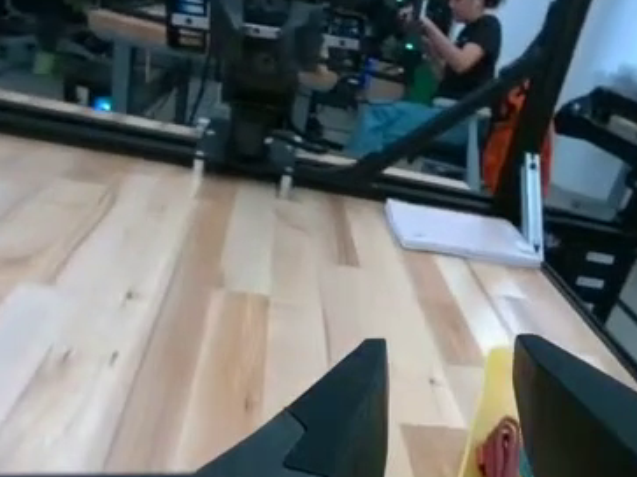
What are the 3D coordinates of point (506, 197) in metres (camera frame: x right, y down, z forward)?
(0.267, -0.059, 0.782)

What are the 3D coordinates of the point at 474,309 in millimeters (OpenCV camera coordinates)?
(152, 69, 535)

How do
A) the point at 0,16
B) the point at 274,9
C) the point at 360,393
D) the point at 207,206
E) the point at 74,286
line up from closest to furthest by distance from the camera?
the point at 360,393 → the point at 74,286 → the point at 274,9 → the point at 207,206 → the point at 0,16

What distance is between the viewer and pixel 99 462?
0.299 meters

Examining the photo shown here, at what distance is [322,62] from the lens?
0.587 m

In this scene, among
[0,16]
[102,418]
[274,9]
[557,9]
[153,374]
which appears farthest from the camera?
[0,16]

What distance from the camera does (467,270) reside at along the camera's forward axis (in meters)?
0.619

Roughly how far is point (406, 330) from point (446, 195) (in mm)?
397

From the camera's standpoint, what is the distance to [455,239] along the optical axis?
66.8 centimetres

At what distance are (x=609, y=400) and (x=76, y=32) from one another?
4752mm

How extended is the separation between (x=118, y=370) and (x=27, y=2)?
463.0 cm

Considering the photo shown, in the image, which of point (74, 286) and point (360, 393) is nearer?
point (360, 393)

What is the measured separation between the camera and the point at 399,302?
51.8 centimetres

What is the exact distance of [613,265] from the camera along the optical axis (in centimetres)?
82.6

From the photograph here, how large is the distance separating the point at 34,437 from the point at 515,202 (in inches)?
25.49

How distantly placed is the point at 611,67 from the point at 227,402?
422.1cm

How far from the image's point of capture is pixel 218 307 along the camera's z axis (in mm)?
455

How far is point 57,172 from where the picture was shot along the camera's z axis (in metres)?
0.642

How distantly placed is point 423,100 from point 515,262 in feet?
6.662

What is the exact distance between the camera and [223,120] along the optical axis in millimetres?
742

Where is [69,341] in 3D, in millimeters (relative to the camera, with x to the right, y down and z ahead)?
(-157, 66, 385)

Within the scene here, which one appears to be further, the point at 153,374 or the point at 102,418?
the point at 153,374

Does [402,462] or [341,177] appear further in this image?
[341,177]
